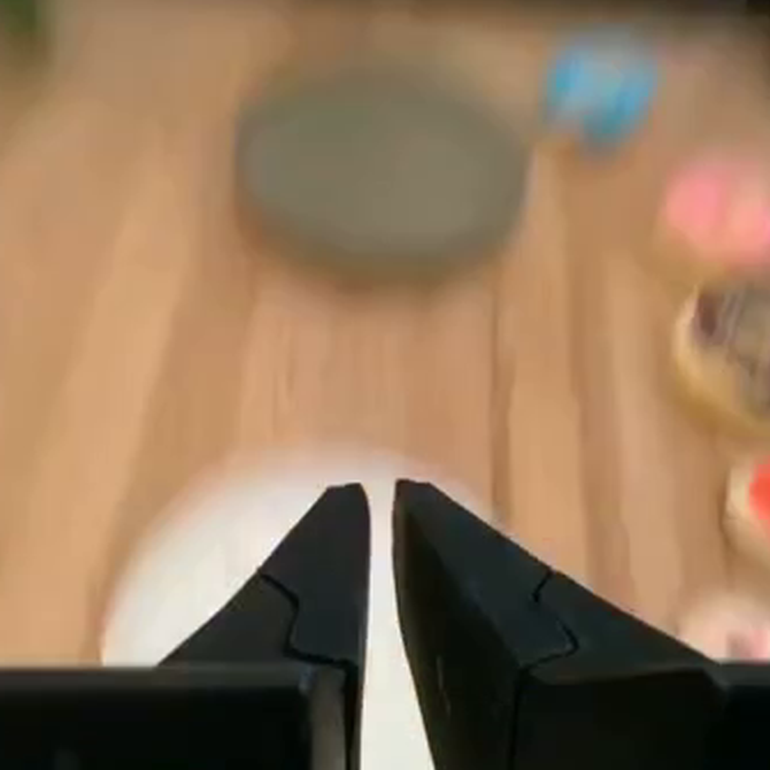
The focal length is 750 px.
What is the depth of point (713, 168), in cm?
52.2
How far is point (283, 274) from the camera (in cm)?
45.4
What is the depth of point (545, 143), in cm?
52.7
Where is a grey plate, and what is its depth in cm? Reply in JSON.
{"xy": [380, 168], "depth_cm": 49.7}
